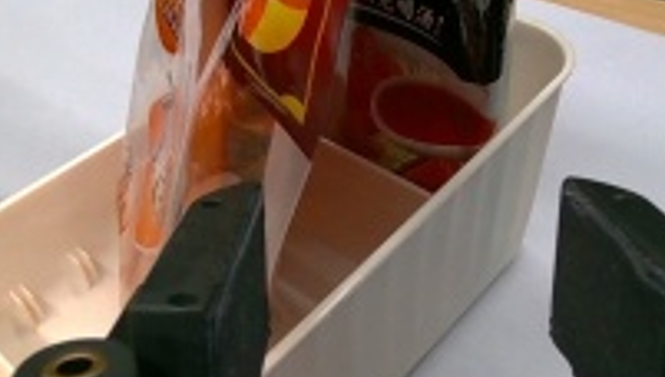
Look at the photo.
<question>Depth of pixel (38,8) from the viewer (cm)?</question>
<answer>Approx. 48.0 centimetres.</answer>
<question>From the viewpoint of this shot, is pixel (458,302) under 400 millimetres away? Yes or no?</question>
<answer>Yes.</answer>
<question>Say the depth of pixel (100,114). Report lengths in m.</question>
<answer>Approx. 0.388 metres.</answer>
